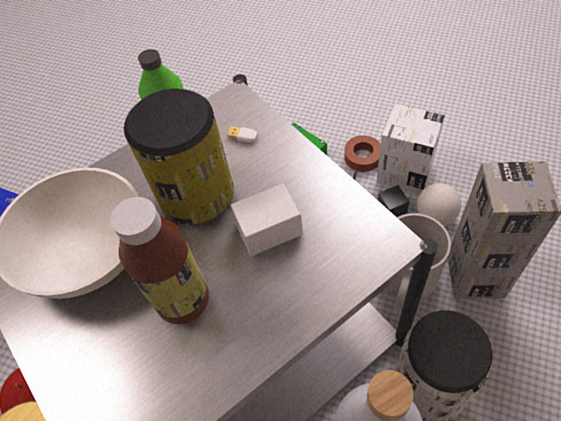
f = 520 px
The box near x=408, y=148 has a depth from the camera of 0.717 m.
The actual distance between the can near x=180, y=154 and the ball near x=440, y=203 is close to 0.424 m.
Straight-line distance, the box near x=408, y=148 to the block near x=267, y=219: 0.337 m.
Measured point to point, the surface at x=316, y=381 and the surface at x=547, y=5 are 0.870 m apart.
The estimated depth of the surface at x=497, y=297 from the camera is 0.687 m.
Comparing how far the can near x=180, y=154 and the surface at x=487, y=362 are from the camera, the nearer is the can near x=180, y=154.
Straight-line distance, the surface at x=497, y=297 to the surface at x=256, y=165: 0.386 m.
